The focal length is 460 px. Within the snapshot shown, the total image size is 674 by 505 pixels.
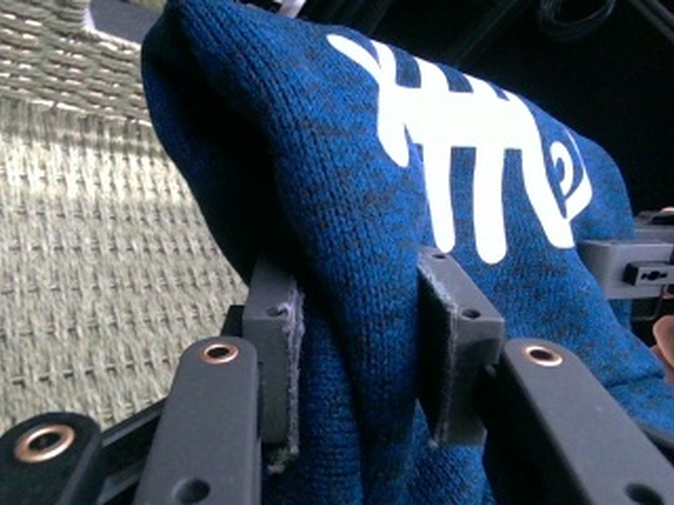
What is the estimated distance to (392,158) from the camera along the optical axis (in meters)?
0.093

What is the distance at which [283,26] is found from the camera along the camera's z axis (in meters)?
0.090

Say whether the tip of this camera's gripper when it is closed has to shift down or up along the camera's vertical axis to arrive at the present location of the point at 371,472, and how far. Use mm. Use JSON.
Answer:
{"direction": "down", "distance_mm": 33}

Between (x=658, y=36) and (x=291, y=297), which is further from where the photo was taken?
(x=658, y=36)

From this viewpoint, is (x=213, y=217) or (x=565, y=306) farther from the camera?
(x=565, y=306)

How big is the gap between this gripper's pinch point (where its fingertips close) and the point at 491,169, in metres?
0.070

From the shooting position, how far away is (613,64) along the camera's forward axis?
4.111 ft

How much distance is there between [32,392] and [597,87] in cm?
147.5

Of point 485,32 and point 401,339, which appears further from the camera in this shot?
point 485,32

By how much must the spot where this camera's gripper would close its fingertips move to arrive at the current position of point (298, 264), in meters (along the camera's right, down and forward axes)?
(-0.011, -0.005, -0.019)

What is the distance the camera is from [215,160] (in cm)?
9.9

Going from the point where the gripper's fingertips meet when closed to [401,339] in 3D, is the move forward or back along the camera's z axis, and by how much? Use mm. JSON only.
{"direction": "back", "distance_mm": 30}

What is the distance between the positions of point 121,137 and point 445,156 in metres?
0.280

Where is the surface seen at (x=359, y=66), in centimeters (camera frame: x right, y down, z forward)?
(0.5, -4.2, 10.2)

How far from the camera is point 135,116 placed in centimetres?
34.1

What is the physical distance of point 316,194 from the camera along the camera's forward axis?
0.265 ft

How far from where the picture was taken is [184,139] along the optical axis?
9.6cm

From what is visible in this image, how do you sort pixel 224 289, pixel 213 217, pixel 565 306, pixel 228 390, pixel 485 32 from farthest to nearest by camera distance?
pixel 485 32 > pixel 224 289 > pixel 565 306 > pixel 213 217 > pixel 228 390

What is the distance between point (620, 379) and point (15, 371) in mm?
261

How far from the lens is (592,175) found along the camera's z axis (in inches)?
7.87

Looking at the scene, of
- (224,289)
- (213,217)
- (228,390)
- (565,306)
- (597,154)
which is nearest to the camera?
(228,390)

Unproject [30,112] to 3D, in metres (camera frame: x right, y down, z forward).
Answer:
(-0.205, -0.094, 0.293)

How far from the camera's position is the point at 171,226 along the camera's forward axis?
0.315 metres

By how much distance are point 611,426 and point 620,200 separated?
0.181 meters

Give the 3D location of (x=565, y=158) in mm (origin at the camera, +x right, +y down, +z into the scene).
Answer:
(89, -37, 184)

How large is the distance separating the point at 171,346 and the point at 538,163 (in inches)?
8.49

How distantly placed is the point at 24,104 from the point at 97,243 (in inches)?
4.51
